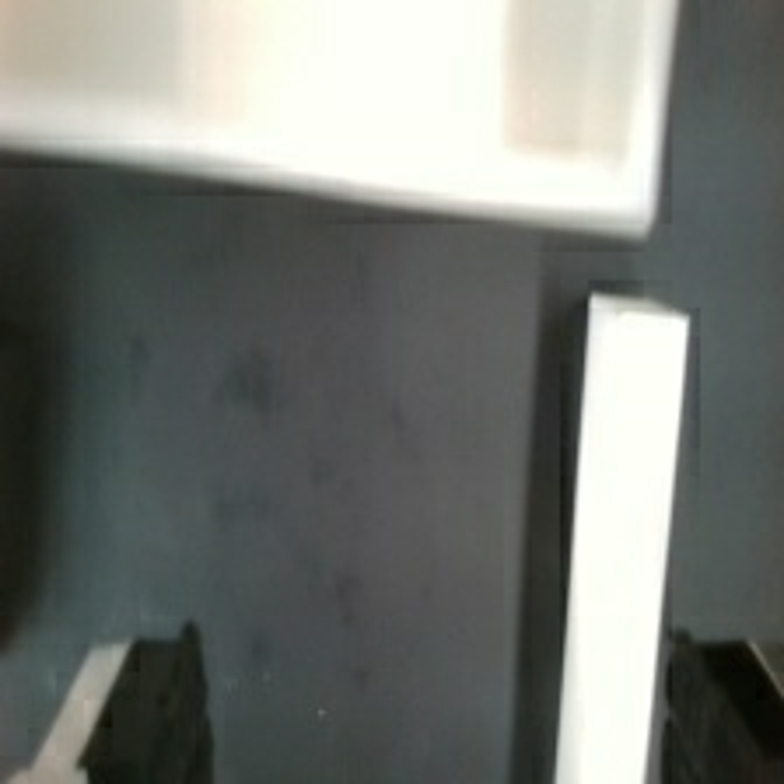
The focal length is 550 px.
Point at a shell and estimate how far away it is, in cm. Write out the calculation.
Position in the image: (624, 526)
Edges: (570, 536), (671, 544)
Apparent span = √((671 − 570)² + (544 − 536)²) = 101 px
Real span ≈ 3.5 cm
Depth = focal length × real span / apparent span = 550 × 3.5 / 101 = 19.1 cm
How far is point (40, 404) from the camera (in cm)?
20.9
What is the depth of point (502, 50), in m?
0.192
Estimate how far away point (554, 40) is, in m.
0.192
